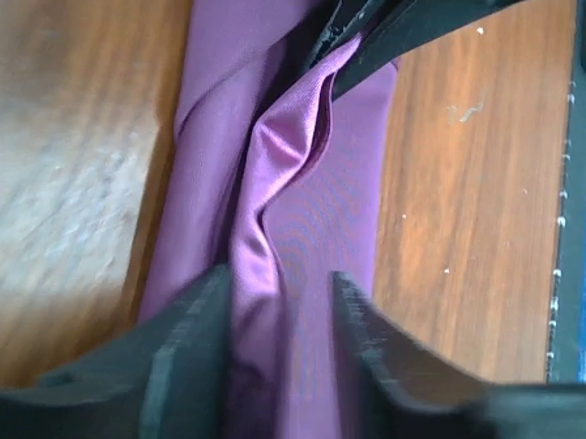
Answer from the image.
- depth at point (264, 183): 6.1 inches
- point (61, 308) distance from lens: 4.9 inches
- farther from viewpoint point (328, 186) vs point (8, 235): point (328, 186)
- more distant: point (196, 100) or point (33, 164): point (196, 100)
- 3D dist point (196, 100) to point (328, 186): 2.4 inches
